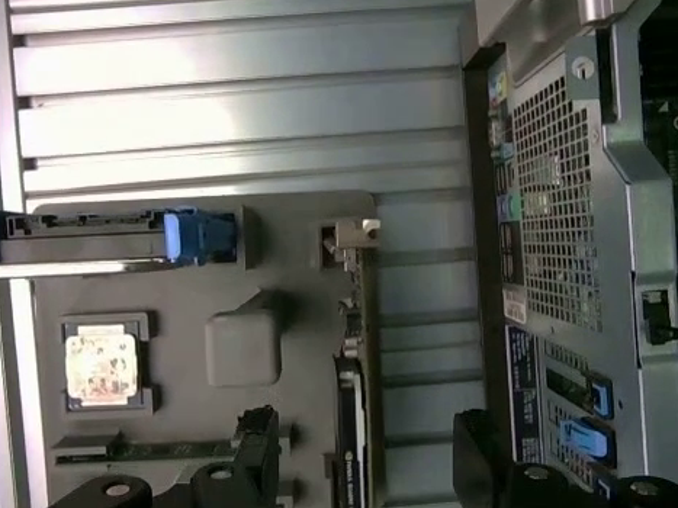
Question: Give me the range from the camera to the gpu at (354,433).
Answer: ~293 mm.

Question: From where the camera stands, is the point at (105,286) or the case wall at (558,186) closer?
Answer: The case wall at (558,186).

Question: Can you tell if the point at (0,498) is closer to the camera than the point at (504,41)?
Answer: No.

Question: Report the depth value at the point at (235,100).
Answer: ~368 mm.

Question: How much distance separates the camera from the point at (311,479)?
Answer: ~369 mm.

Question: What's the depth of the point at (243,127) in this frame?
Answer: ~369 mm.

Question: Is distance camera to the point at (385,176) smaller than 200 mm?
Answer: No.

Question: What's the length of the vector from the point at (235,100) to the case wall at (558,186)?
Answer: ~209 mm.

